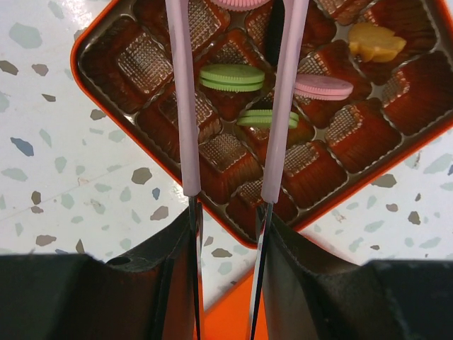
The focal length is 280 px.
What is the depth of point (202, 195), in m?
0.193
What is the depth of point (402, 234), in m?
0.282
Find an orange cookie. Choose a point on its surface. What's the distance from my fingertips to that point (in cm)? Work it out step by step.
Where the fingertips would meet: at (229, 207), depth ≈ 14.9 cm
Orange cookie: at (376, 44), depth ≈ 16.9 cm
Ahead = object depth - fingertip depth = 16.9 - 14.9 = 2.0 cm
Right of the fingertips ≈ 9.0 cm
Down from the fingertips ≈ -9.8 cm
Total distance = sqrt(ahead^2 + right^2 + down^2) = sqrt(2.0^2 + 9.0^2 + (-9.8)^2) = 13.5 cm
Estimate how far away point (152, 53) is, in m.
0.201
